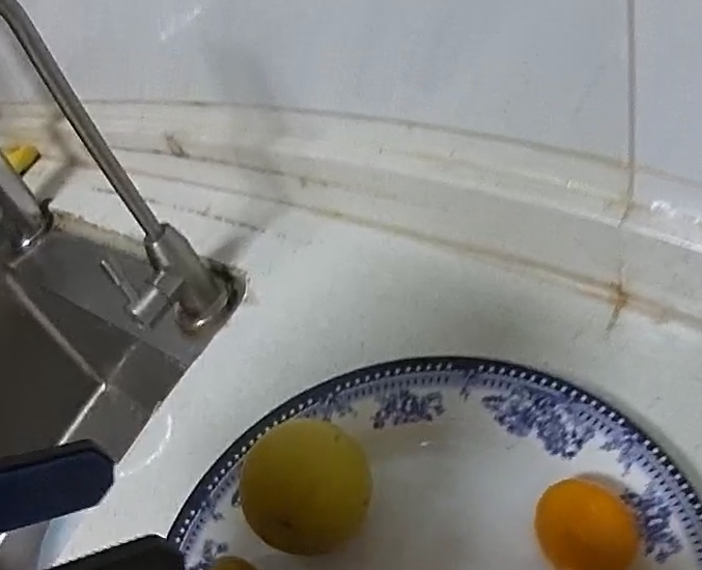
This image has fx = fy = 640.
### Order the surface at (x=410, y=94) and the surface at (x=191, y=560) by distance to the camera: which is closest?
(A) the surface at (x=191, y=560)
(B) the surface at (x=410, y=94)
A

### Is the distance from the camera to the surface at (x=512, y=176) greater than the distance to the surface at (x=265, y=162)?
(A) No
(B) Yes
A

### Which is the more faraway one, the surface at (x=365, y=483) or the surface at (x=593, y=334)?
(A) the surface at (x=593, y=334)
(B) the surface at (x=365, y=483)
A

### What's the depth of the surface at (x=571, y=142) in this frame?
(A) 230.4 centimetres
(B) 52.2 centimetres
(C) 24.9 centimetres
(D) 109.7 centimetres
C

